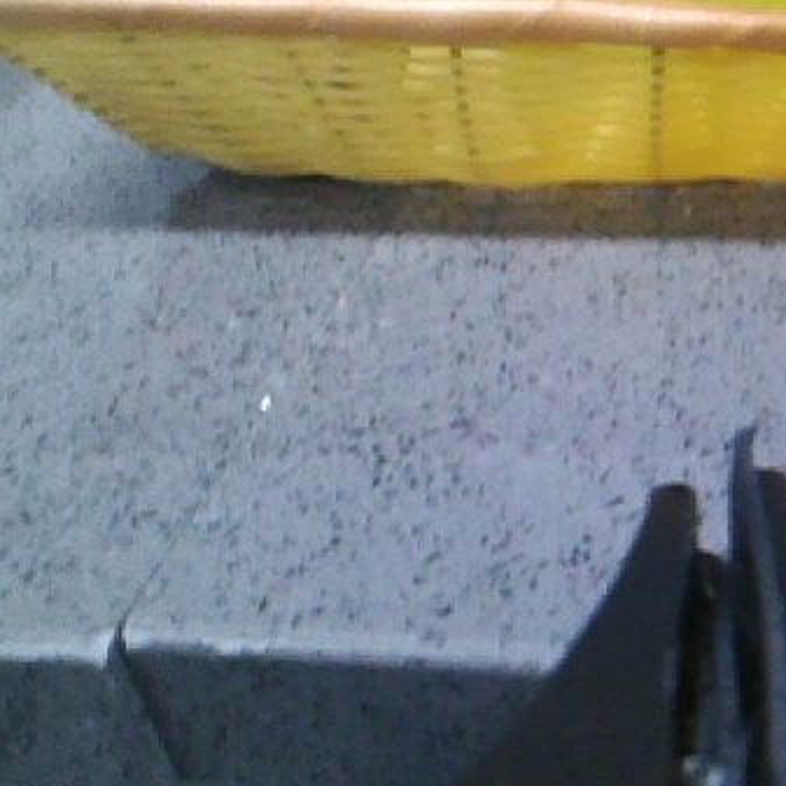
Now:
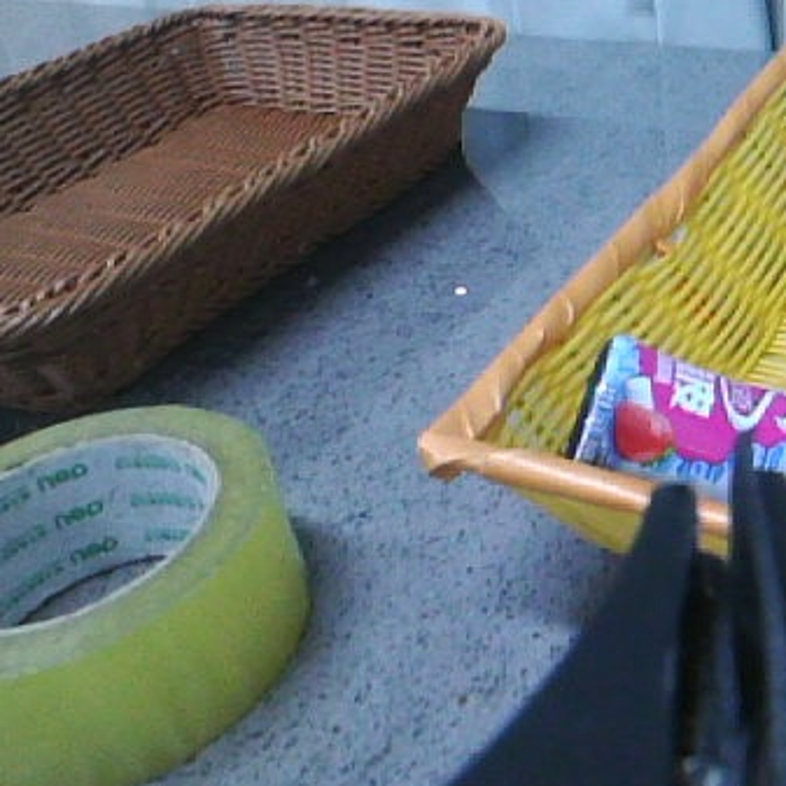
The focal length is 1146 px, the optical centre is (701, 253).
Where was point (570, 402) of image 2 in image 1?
out of view
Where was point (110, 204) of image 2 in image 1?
out of view
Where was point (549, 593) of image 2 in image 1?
[89, 206]
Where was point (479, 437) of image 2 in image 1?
out of view
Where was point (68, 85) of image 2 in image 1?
out of view
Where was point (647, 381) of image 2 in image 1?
out of view
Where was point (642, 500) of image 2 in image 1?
out of view
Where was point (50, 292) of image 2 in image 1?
out of view
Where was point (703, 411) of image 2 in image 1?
out of view
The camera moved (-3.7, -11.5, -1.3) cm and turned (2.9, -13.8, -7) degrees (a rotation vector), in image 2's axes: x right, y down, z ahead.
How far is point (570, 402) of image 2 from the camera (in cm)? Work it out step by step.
Match in image 1: out of view, so can't triangulate
Estimated depth ≈ 36.2 cm
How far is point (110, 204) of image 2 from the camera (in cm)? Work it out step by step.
Match in image 1: out of view, so can't triangulate
Estimated depth ≈ 60.1 cm
